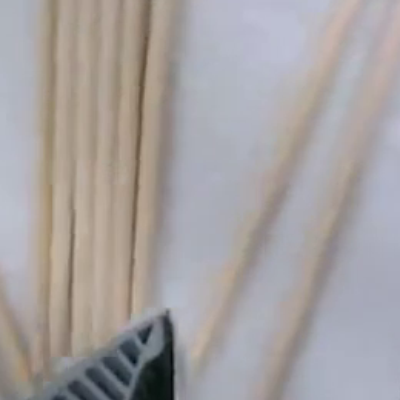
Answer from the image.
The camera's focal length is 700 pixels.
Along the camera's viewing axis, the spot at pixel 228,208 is 17.8 centimeters out.
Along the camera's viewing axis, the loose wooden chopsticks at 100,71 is 17.3 centimeters out.
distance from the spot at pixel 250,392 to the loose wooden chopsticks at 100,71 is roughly 9.5 centimeters
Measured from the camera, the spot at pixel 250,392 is 19.1 centimeters away.
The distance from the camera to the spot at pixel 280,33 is 16.5 centimeters.
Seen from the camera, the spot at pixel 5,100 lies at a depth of 17.8 centimeters.
